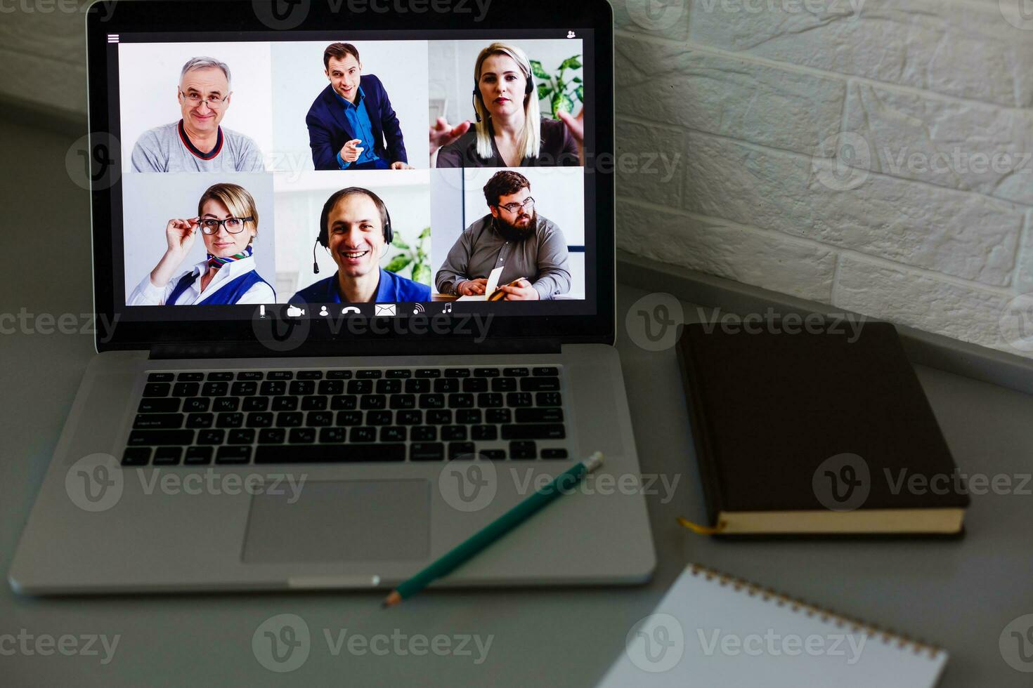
Q: how big is the black keyboard key near column 329, row 453 lengthwise
Give it in centimetres. No need to be exact. Format: JSON
A: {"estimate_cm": 9}
Q: Set the gripper width for the black hardcover notebook: how wide is it? Give it in centimetres. No need to be exact. Format: JSON
A: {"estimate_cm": 14}
Q: distance camera the green pencil
Give it in centimetres. No need to be exact. Format: JSON
A: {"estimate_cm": 87}
Q: What is the longest measurement of the laptop keyboard? Give it in centimetres. No need to be exact. Format: JSON
A: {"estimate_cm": 27}
